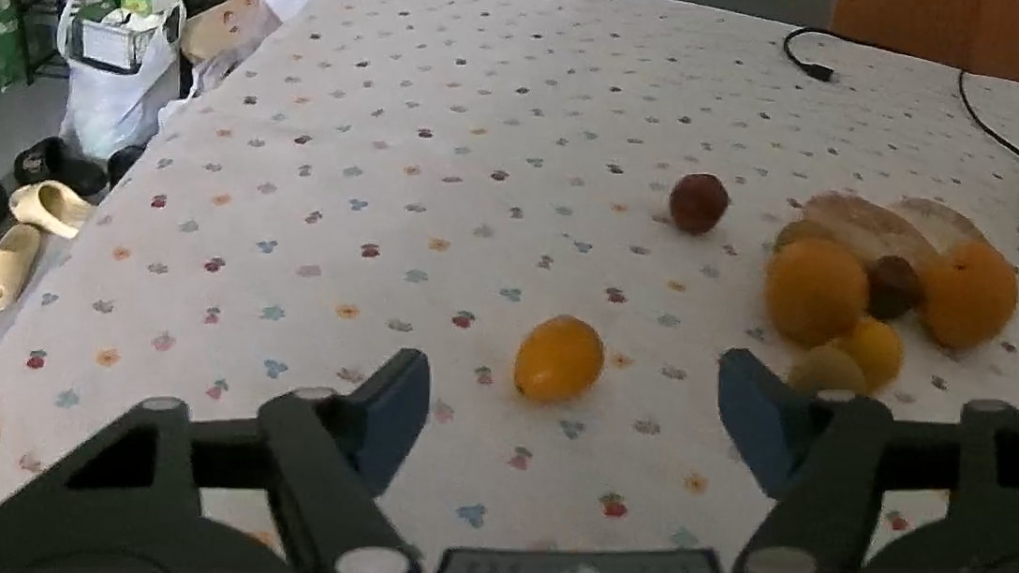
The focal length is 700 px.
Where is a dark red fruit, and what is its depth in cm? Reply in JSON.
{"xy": [699, 202], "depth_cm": 27.7}
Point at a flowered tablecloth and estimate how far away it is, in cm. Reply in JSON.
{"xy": [418, 154], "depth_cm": 29.3}
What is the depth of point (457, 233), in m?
0.254
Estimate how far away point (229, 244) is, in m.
0.222
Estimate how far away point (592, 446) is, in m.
0.187
